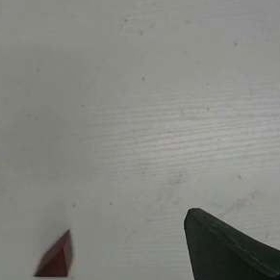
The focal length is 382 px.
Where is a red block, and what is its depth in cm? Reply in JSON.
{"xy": [54, 256], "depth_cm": 33.6}
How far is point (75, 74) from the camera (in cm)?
35.2
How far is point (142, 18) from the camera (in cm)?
35.0
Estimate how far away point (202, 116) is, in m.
0.33
